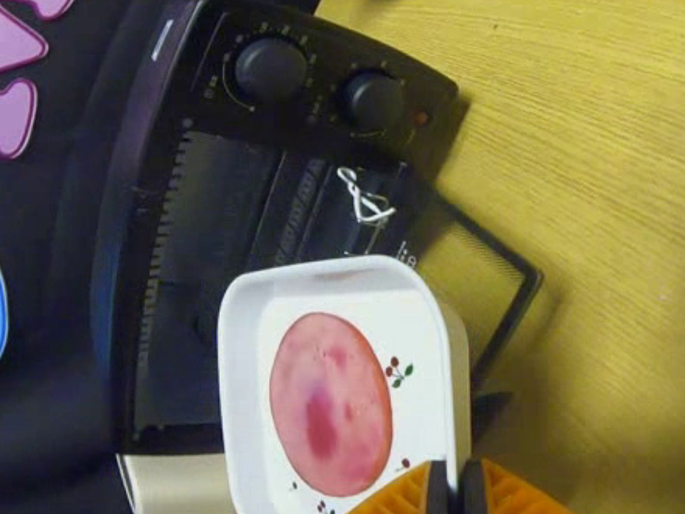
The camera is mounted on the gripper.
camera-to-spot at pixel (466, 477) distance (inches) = 5.0
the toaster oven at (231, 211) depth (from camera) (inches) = 11.8
